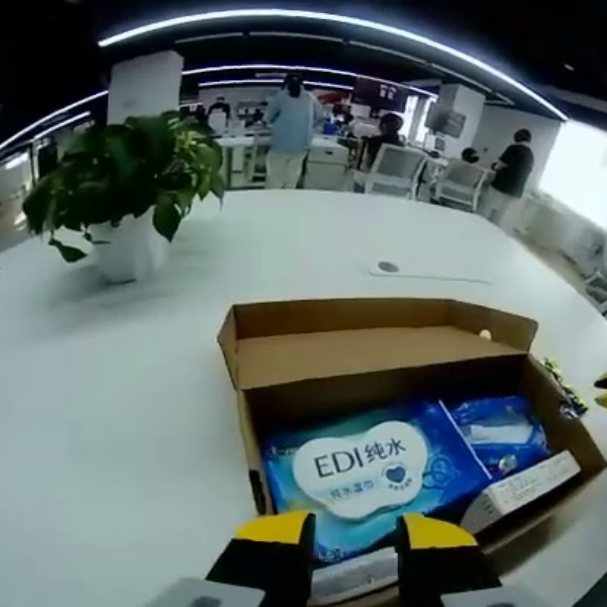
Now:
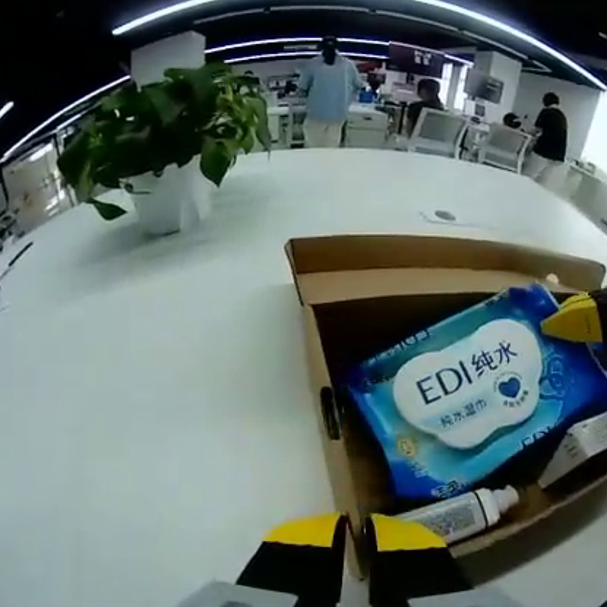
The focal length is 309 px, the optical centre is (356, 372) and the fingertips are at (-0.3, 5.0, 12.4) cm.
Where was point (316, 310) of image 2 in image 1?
[247, 394]
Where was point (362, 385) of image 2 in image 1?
[267, 453]
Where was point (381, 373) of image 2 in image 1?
[285, 447]
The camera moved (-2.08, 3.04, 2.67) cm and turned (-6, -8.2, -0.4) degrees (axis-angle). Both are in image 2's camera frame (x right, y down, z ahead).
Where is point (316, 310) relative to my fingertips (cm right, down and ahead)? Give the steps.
Match in image 1: (247, 394)
Lens distortion: small
With the camera's turn undone = (247, 394) rotated by (6, 8.2, 0.4) degrees = (295, 361)
Disparity in y = 361 − 310 = 51 px
Pixels from centre = 361 − 372 = -11 px
Depth = (focal length × move down − pixels from centre × move ahead) / disparity = (309 × 3.04 − (-11) × 2.67) / 51 = (939.36 − (-29.37)) / 51 = 968.73 / 51 = 19.0 cm
Right of the camera = (x − centre x) × depth / focal length = (316 − 356) × 19.0 / 309 = -2.5 cm
Down from the camera = (y − centre y) × depth / focal length = (310 − 372) × 19.0 / 309 = -3.8 cm
Offset = (right, down, depth) − fingertips = (-2.5, -3.8, 19.0) − (-0.3, 5.0, 12.4) = (-2.2, -8.8, 6.6) cm
If I closed now, would that point be between the fingertips? no
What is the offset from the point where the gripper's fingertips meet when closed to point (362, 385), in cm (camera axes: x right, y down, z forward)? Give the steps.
Match in image 1: (267, 453)
Lens distortion: too large to triangulate
Estimated depth ≈ 20.6 cm
Right of the camera = (x − centre x) × depth / focal length = (362 − 356) × 20.6 / 309 = 0.4 cm
Down from the camera = (y − centre y) × depth / focal length = (385 − 372) × 20.6 / 309 = 0.9 cm
Offset = (right, down, depth) − fingertips = (0.4, 0.9, 20.6) − (-0.3, 5.0, 12.4) = (0.7, -4.1, 8.2) cm
If I closed now, would that point be between the fingertips? no
